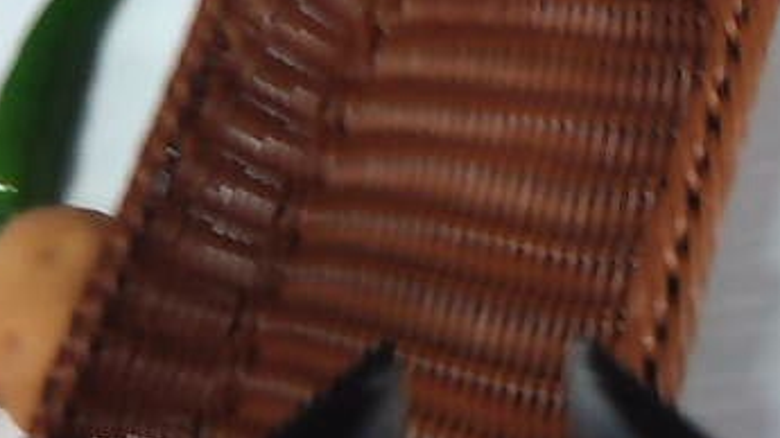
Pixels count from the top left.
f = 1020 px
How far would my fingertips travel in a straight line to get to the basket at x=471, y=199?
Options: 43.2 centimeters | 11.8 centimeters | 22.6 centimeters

22.6 centimeters

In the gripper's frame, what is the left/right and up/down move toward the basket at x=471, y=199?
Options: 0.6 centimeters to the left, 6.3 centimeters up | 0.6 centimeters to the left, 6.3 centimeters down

0.6 centimeters to the left, 6.3 centimeters down

